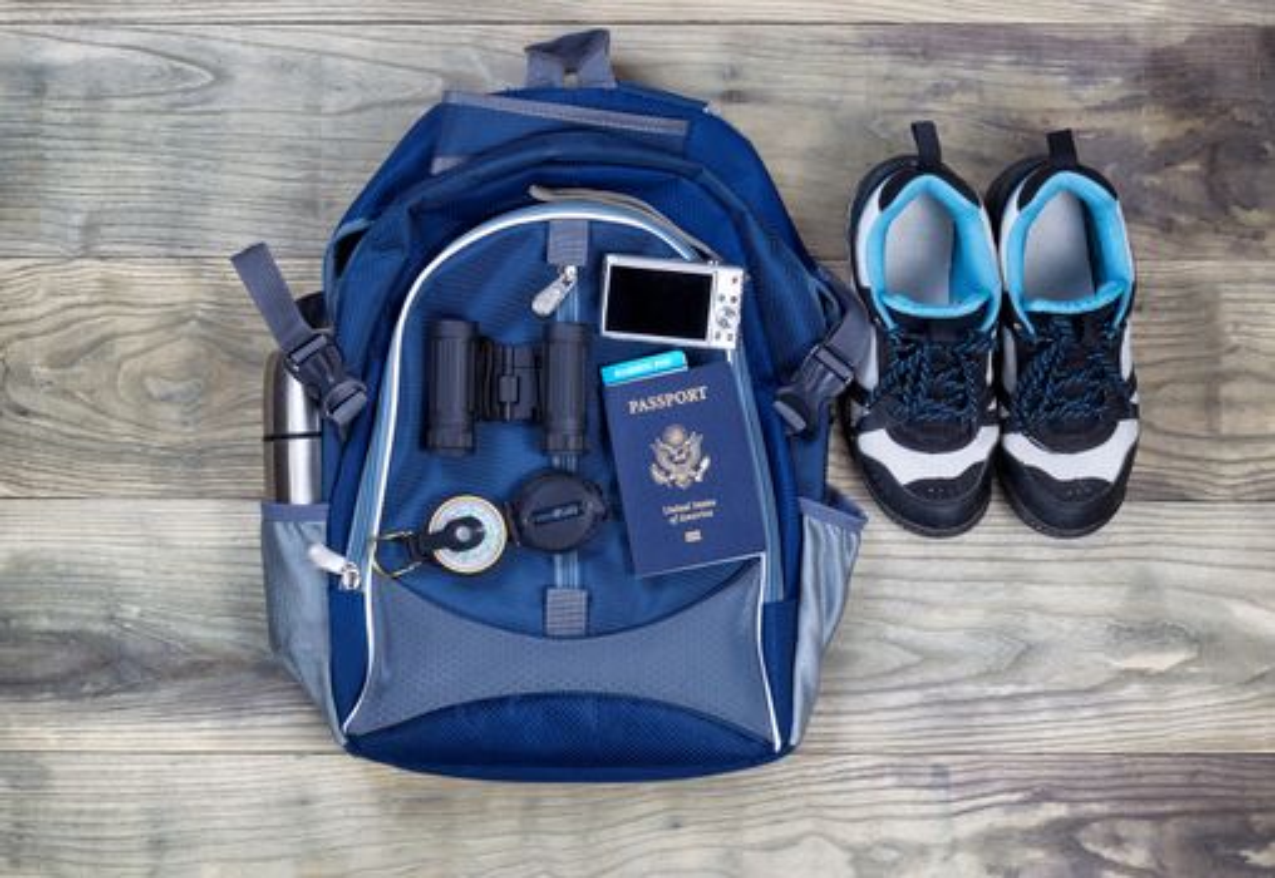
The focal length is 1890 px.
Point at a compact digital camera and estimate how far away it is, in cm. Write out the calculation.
Position in the image: (671, 302)
Edges: (603, 292), (741, 312)
Apparent size = sqrt((741 - 603)^2 + (312 - 292)^2) = 139 px
Physical size: about 8.8 cm
Depth = focal length * physical size / apparent size = 1890 * 8.8 / 139 = 119.7 cm
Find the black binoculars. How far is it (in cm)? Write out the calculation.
Position in the image: (505, 385)
Edges: (427, 387), (586, 385)
Apparent size = sqrt((586 - 427)^2 + (387 - 385)^2) = 159 px
Physical size: about 9.8 cm
Depth = focal length * physical size / apparent size = 1890 * 9.8 / 159 = 116.5 cm
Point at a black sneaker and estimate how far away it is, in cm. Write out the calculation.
Position in the image: (922, 339)
Edges: (917, 124), (932, 535)
Apparent size = sqrt((932 - 917)^2 + (535 - 124)^2) = 411 px
Physical size: about 27.7 cm
Depth = focal length * physical size / apparent size = 1890 * 27.7 / 411 = 127.4 cm
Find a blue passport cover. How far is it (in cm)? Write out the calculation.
Position in the image: (683, 470)
Edges: (668, 375), (701, 565)
Apparent size = sqrt((701 - 668)^2 + (565 - 375)^2) = 193 px
Physical size: about 12.2 cm
Depth = focal length * physical size / apparent size = 1890 * 12.2 / 193 = 119.5 cm
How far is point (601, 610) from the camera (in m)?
1.197
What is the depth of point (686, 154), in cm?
122.6
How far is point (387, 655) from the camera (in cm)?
119.6
